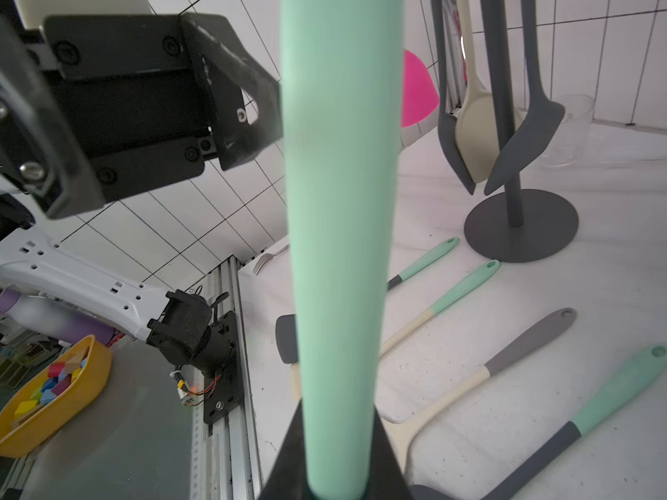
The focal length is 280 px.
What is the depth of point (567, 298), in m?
0.322
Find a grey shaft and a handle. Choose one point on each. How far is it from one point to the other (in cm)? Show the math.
Grey shaft: at (558, 321), depth ≈ 30.8 cm
Handle: at (485, 269), depth ≈ 38.7 cm
Difference across the image ≈ 6.1 cm
Depth difference = 38.7 - 30.8 = 7.9 cm
Straight-line distance = √(difference across the image² + depth difference²) = √(6.1² + 7.9²) = 10.0 cm
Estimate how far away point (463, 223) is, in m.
0.467
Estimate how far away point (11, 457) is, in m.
0.621
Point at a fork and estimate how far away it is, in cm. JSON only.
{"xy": [266, 256], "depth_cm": 67.3}
